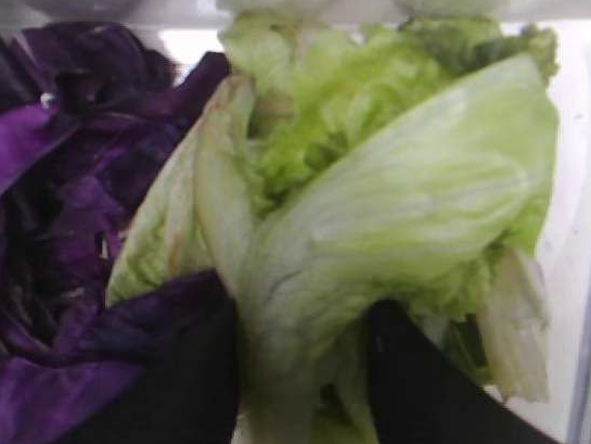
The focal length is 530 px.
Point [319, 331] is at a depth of 10 cm.
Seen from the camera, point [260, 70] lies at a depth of 11 cm.
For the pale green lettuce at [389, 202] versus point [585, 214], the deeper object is point [585, 214].
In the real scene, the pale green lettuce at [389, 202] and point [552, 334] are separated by 8 cm, point to point.
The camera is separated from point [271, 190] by 10 cm.
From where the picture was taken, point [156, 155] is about 12 cm away.
